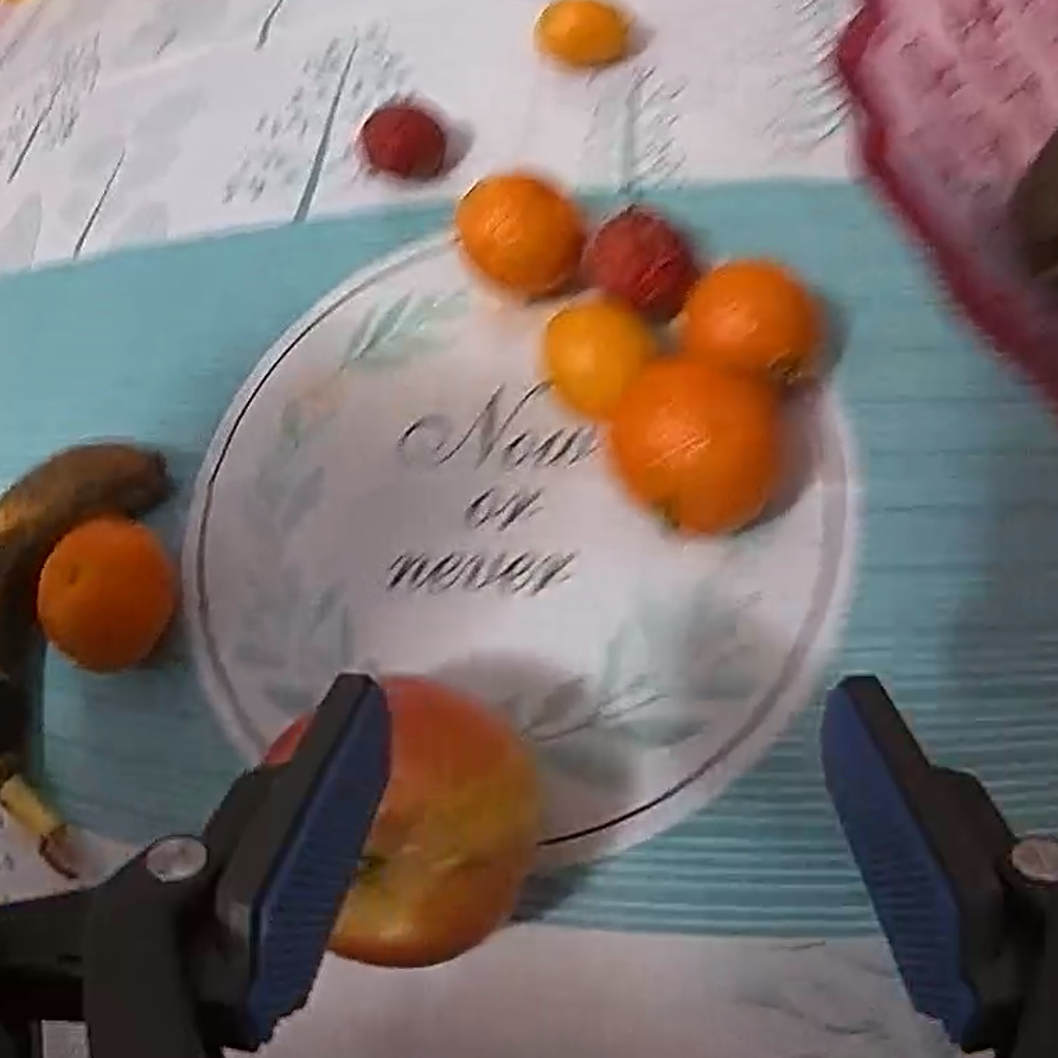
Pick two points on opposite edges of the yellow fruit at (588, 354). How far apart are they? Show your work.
Actual size ≈ 3.0 cm
Edge pixels: (558, 396), (625, 306)
Apparent size = √((625 − 558)² + (396 − 306)²) = 112 px
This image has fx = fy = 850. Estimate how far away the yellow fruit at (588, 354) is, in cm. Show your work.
Depth = focal length × actual size / apparent size = 850 × 3.0 / 112 = 22.8 cm
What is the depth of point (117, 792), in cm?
21.6
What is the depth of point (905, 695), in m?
0.20
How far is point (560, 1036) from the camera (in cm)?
17.3
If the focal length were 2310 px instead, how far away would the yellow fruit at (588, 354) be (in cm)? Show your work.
Depth = focal length × actual size / apparent size = 2310 × 3.0 / 112 = 61.9 cm
